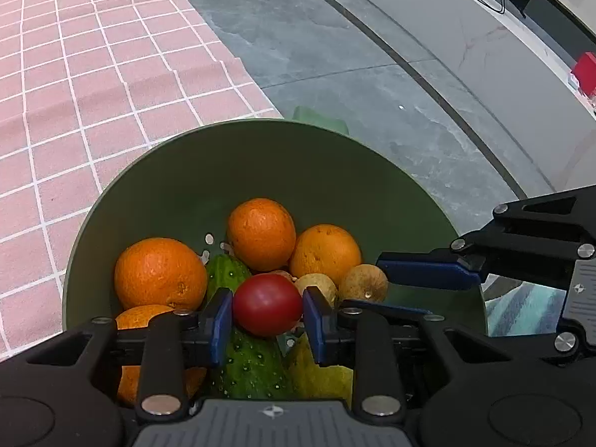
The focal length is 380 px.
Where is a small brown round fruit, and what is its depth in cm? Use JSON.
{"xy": [366, 280], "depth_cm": 17.3}
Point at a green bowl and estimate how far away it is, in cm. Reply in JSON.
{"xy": [183, 190], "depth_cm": 19.2}
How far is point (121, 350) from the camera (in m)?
0.088
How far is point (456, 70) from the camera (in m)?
1.237
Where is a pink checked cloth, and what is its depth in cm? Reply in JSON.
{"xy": [40, 56], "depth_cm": 30.6}
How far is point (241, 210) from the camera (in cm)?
21.0
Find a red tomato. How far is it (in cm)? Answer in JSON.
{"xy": [266, 307], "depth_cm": 14.4}
